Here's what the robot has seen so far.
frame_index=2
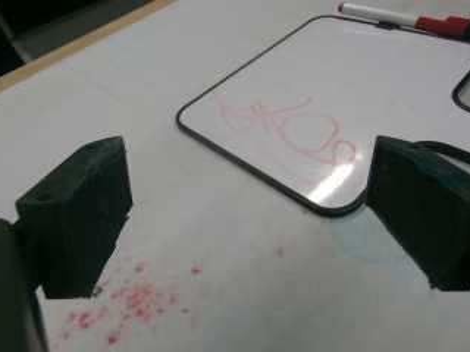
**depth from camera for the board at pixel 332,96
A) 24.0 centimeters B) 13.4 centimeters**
A

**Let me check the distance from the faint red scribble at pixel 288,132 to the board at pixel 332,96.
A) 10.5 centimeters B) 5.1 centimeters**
B

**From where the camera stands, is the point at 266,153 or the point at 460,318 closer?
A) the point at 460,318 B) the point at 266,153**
A

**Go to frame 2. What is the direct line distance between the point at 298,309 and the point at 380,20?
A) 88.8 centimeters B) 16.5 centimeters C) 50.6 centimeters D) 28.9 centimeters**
D

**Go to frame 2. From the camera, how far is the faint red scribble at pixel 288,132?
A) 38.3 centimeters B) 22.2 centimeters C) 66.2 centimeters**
B

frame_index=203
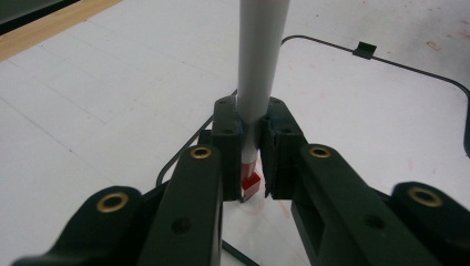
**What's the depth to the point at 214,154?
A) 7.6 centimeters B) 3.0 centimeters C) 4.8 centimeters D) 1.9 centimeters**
A

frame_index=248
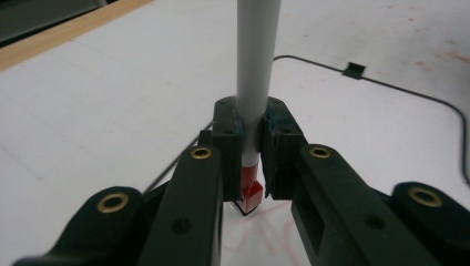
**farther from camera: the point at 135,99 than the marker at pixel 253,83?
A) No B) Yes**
B

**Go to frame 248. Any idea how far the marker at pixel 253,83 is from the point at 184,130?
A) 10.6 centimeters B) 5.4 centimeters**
A

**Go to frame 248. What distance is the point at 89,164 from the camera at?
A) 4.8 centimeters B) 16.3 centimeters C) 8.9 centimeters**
B

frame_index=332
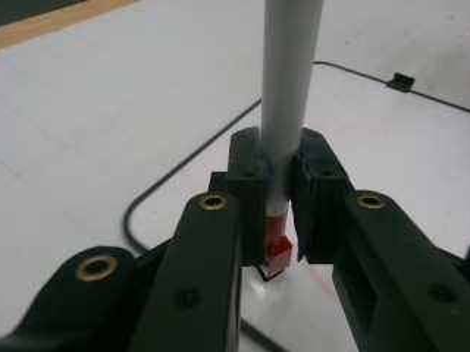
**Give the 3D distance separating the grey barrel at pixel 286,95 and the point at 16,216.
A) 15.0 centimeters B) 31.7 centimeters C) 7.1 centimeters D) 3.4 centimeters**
A

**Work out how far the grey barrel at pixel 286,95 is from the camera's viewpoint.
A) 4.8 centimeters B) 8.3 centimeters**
B

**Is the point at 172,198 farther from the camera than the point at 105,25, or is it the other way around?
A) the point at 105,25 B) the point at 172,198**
A

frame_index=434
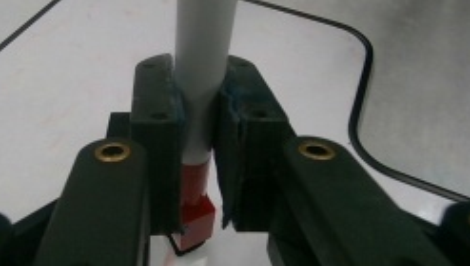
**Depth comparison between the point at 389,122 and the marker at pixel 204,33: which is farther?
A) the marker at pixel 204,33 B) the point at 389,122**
B

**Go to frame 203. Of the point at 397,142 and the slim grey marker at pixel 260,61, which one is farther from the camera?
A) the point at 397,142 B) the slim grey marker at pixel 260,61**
A

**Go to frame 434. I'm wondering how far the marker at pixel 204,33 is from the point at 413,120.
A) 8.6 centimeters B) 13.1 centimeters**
B

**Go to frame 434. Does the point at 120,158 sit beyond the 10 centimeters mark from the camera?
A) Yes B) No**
B

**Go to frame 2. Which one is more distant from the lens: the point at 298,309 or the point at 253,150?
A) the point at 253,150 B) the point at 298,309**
A

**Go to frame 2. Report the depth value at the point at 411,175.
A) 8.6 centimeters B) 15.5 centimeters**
A

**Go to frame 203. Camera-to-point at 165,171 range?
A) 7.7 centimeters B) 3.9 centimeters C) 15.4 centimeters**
C

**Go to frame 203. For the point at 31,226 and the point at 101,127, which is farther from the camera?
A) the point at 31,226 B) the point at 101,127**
B

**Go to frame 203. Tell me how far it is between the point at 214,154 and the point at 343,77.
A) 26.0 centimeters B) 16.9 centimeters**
B

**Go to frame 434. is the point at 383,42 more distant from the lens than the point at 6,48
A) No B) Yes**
B

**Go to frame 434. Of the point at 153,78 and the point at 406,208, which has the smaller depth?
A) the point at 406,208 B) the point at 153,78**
B

